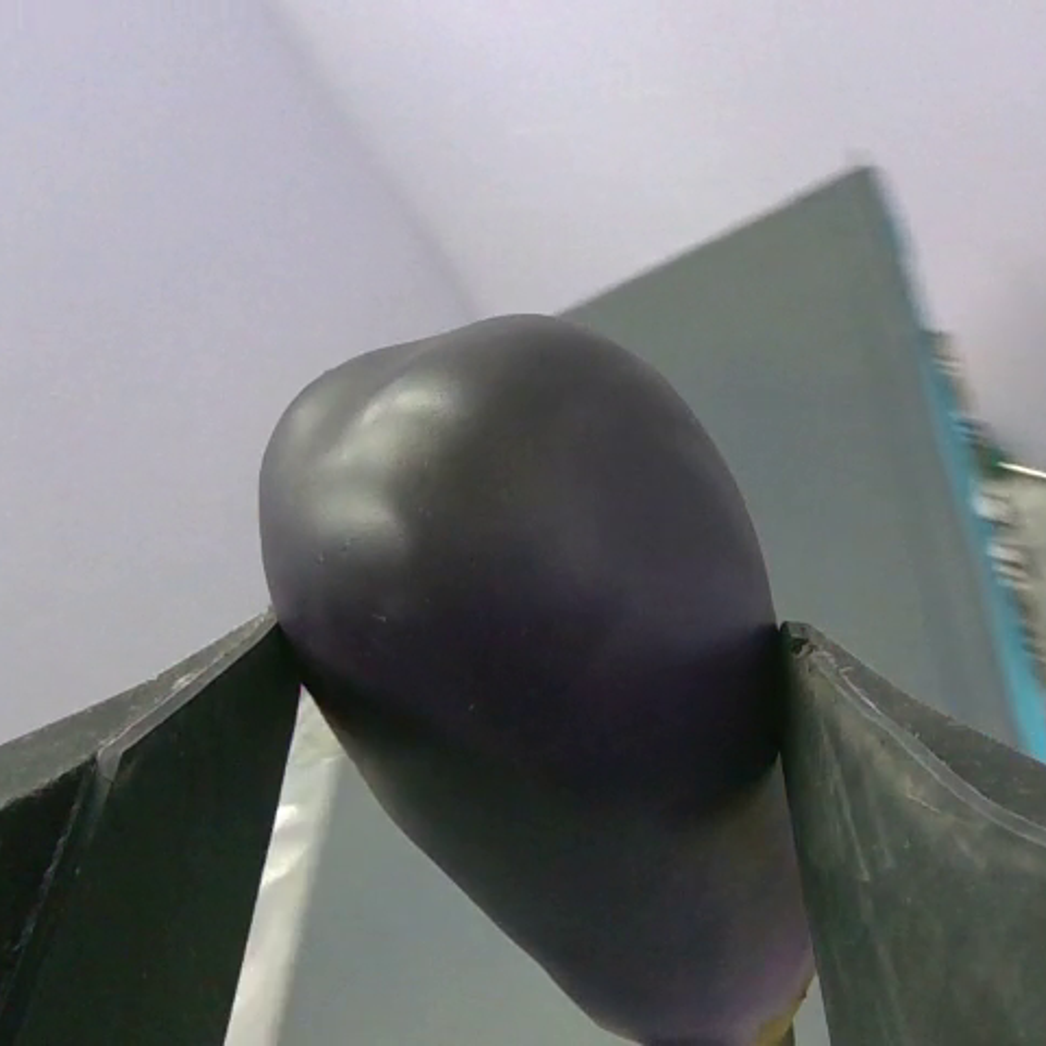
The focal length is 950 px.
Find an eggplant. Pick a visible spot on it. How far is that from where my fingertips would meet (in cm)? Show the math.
Where the fingertips would meet: at (536, 638), depth ≈ 14.9 cm
Eggplant: at (513, 550), depth ≈ 11.0 cm
Ahead = object depth - fingertip depth = 11.0 - 14.9 = -3.9 cm
Right of the fingertips ≈ -0.1 cm
Down from the fingertips ≈ -1.5 cm
Straight-line distance = √(ahead² + right² + down²) = √((-3.9)² + (-0.1)² + (-1.5)²) = 4.2 cm
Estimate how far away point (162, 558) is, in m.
0.818
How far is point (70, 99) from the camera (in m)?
0.702
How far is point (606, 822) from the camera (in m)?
0.122
